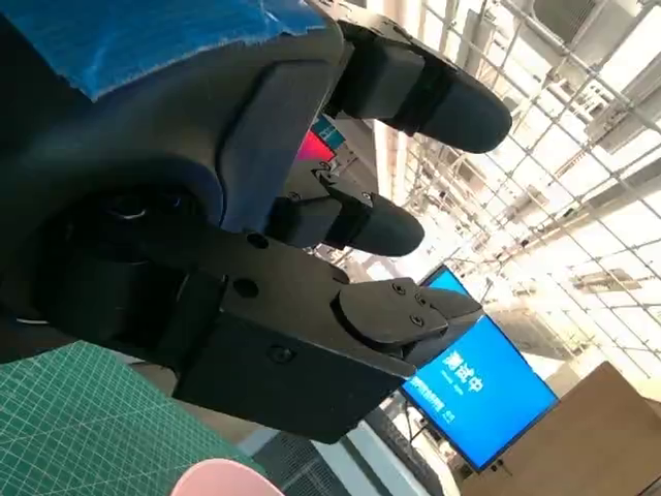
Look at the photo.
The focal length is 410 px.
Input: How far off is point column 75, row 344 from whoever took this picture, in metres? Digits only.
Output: 0.400
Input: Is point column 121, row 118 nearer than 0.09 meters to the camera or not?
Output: Yep
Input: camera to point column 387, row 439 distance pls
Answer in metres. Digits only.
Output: 1.048
